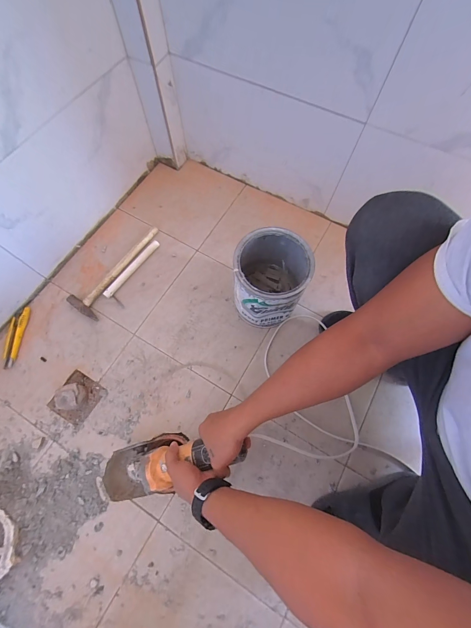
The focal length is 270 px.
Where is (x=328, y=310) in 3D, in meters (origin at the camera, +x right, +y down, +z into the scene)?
(0.257, -0.010, 0.741)

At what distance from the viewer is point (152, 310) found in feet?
2.430

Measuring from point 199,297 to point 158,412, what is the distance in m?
0.318

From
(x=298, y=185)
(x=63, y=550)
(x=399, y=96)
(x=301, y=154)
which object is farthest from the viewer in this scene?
(x=298, y=185)

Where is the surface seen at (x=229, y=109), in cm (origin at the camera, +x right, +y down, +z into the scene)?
(-1.8, -58.9, 77.3)

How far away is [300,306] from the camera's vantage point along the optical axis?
742 mm

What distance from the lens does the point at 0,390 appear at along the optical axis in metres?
0.680

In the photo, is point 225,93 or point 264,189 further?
point 264,189

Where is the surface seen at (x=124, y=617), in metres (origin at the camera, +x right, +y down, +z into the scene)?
(-0.216, 0.591, 0.523)

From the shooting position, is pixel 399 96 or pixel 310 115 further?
pixel 310 115

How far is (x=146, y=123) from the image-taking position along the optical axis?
0.864 metres

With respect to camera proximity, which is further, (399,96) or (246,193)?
(246,193)

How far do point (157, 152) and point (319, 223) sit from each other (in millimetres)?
621

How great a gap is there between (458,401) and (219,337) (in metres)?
0.513

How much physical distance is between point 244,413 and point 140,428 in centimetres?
34.3

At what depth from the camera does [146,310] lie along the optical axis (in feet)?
2.437

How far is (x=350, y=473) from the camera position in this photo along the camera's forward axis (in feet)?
2.007

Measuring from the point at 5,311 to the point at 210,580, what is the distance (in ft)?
2.624

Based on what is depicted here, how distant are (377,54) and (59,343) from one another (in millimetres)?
930

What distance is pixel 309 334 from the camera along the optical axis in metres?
0.720

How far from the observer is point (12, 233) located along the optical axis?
2.095 feet

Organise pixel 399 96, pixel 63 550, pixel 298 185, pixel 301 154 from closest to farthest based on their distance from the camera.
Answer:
pixel 399 96
pixel 63 550
pixel 301 154
pixel 298 185

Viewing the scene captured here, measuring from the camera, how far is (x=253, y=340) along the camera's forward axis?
2.340 ft
